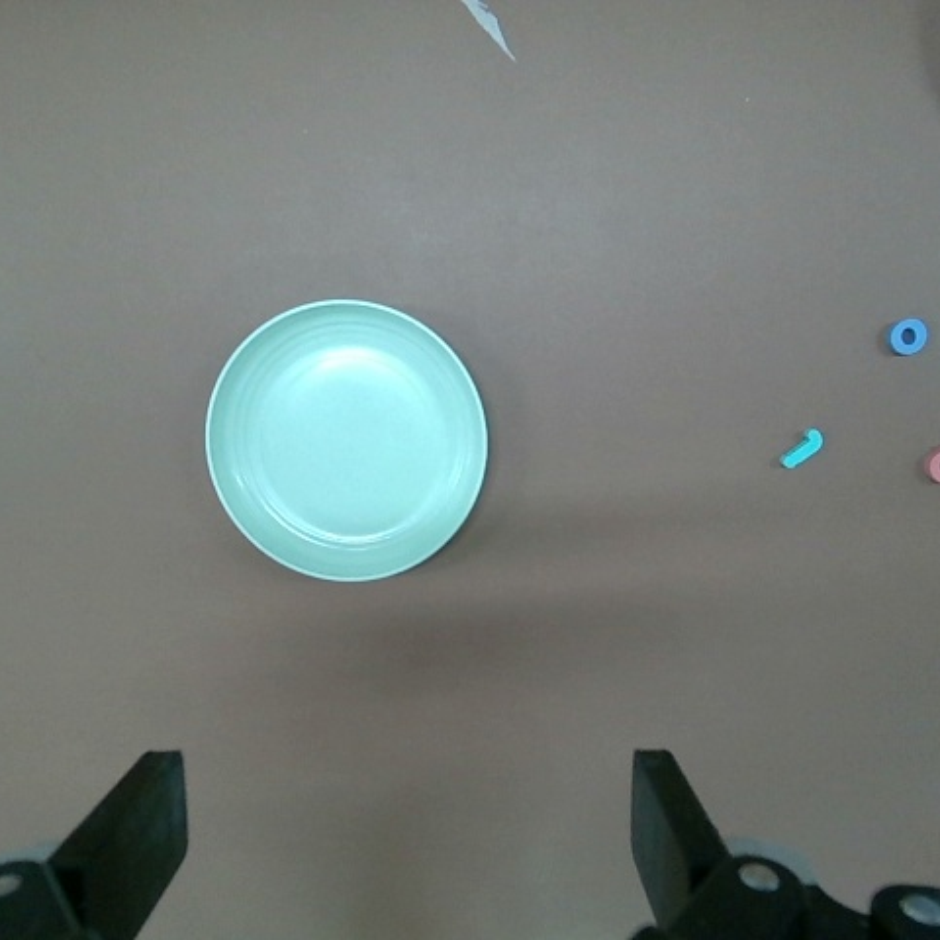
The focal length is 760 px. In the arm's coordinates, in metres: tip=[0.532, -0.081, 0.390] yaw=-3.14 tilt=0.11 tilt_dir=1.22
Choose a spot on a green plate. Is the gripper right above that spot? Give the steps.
Green plate: at (345, 437)
Spot straight below the gripper: (464, 463)
Gap right in the picture ≈ -0.086 m
Gap up in the picture ≈ 0.019 m
Picture right, in the arm's axes = (cos(yaw), sin(yaw)) = (cos(-3.14), sin(-3.14)) = (-1.000, -0.002)
Picture up, in the arm's axes = (-sin(yaw), cos(yaw)) = (0.002, -1.000)
Move = gap right × picture right + gap up × picture up = -0.086 × (-1.000, -0.002) + 0.019 × (0.002, -1.000) = (0.086, -0.019) m
Goal = tip + move = (0.532, -0.081) + (0.086, -0.019) = (0.618, -0.100) m
Length of the move = √(0.086² + (-0.019)²) = 0.088 m
Lined up (within 0.02 m)? 0.088 ≥ 0.02, so no
